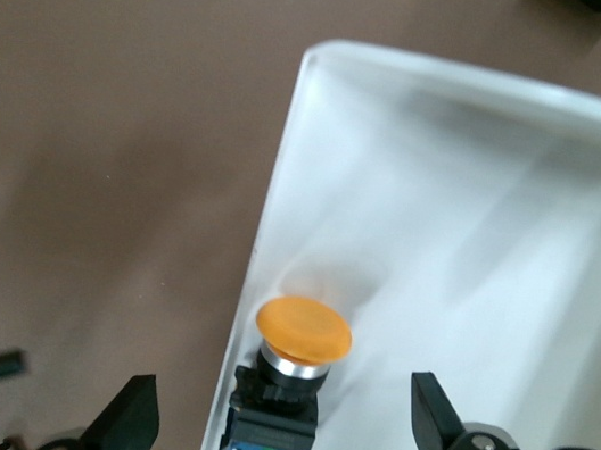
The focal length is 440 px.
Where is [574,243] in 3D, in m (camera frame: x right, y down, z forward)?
(0.119, 0.008, 0.187)

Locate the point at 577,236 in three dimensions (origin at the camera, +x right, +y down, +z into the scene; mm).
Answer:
(120, 5, 186)

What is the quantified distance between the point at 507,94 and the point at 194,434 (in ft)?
1.484

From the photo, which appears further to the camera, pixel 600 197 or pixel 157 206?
pixel 157 206

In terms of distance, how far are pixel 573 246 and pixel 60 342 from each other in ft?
1.456

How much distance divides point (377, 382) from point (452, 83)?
0.448 feet

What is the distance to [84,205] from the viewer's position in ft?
1.300

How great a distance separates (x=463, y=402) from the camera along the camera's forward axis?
8.33 inches

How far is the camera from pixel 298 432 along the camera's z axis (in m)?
0.183

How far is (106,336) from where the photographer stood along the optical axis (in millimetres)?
434

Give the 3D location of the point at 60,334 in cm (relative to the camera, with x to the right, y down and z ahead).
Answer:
(-23.3, 10.7, 43.2)

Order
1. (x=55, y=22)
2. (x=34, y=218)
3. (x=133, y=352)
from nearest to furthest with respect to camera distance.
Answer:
(x=55, y=22) < (x=34, y=218) < (x=133, y=352)

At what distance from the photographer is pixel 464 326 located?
19.8cm

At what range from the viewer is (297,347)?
16.5 cm

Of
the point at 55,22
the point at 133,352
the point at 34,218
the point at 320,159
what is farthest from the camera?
the point at 133,352

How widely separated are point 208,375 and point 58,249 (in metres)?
0.187

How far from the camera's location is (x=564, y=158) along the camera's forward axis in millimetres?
173

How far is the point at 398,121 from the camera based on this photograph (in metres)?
0.168

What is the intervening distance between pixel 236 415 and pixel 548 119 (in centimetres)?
16.9

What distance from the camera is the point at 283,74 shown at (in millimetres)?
371

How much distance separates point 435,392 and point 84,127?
358 millimetres

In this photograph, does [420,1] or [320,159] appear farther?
[420,1]

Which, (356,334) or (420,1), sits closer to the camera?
(356,334)
